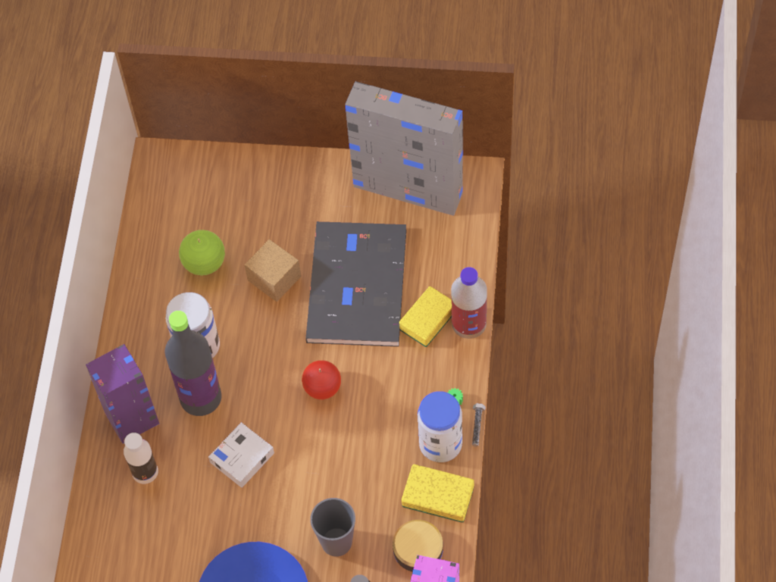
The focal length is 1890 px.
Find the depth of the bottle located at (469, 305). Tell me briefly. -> Depth: 3.30 meters.
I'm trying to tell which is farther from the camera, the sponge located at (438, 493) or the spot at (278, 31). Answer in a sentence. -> The spot at (278, 31) sits farther back.
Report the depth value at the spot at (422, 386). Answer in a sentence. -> I'd estimate 3.37 meters.
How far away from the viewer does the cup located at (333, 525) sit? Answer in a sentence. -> The camera is 3.24 meters from the cup located at (333, 525).
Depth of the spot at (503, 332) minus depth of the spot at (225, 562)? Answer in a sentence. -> It's 1.14 meters farther away.
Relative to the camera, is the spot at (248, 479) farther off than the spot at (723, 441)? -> Yep.
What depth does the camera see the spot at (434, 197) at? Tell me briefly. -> 3.51 meters.
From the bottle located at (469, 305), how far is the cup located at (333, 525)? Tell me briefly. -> Around 0.45 meters, point to point.
